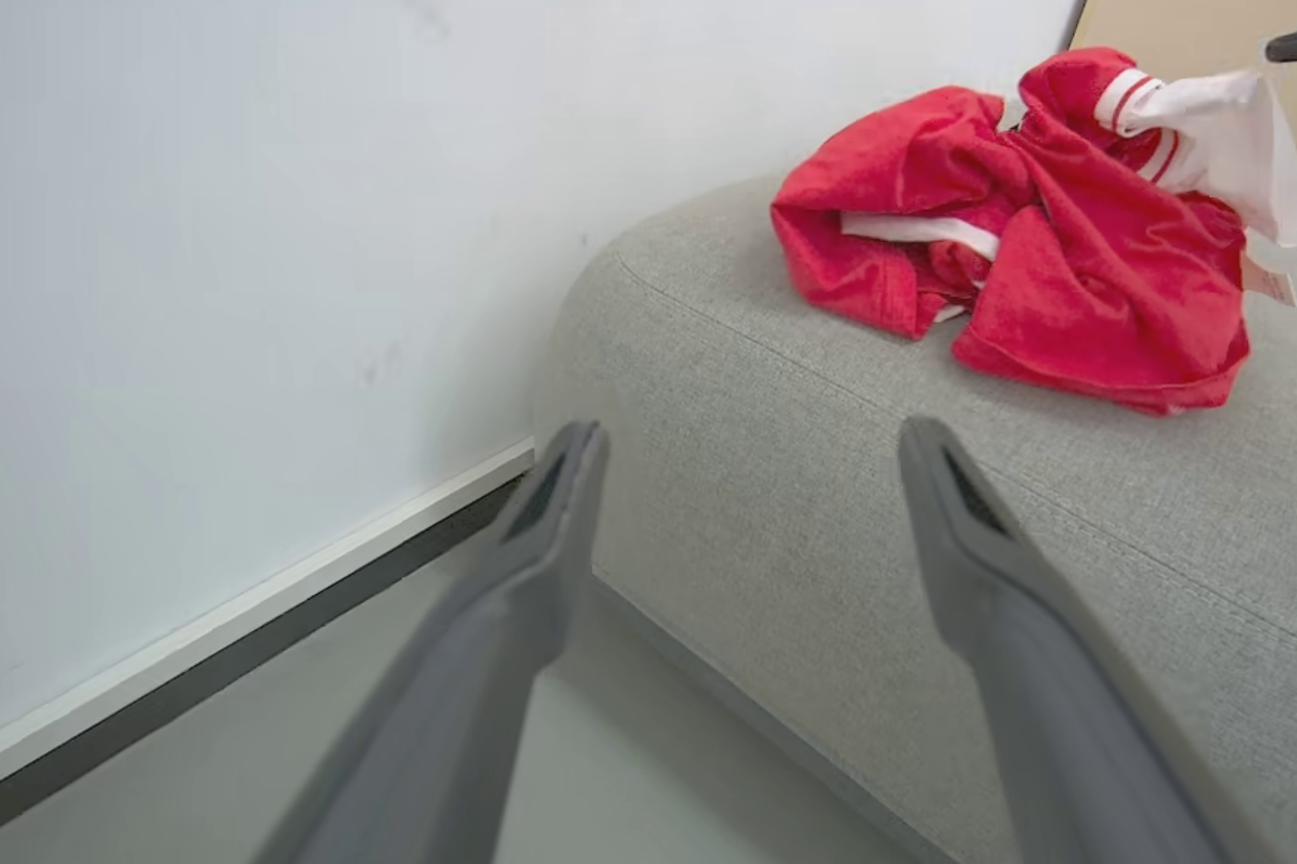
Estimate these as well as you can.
* **the red cloth span across:** 0.227 meters
* **the grey cushion range from camera:** 0.309 meters
